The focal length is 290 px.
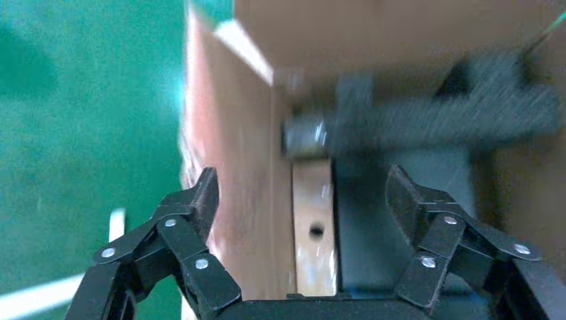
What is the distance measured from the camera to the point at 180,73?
1.390 feet

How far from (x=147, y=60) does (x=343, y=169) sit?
0.336m

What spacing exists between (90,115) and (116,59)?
0.325 ft

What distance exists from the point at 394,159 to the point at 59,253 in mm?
499

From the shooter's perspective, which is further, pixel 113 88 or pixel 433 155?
pixel 113 88

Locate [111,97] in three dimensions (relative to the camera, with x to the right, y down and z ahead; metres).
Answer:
(-0.270, -0.105, 0.452)

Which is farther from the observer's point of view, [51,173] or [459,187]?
[51,173]

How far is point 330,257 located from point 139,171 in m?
0.300

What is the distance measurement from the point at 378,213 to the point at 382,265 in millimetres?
58

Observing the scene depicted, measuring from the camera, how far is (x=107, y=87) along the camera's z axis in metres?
0.456

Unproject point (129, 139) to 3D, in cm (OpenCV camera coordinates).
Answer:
(-23.5, -3.6, 43.9)

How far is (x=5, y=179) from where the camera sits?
469 mm

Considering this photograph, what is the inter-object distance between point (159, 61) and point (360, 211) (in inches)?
14.11

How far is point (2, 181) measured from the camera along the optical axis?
18.45 inches

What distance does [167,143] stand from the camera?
422 mm

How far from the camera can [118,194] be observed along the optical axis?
43.2cm

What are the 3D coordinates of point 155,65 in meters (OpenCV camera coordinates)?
(-0.192, -0.148, 0.435)

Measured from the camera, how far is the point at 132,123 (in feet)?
1.444

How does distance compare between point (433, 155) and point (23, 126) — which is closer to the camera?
point (433, 155)

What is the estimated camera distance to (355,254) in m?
0.338

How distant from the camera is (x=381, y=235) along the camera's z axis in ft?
1.095
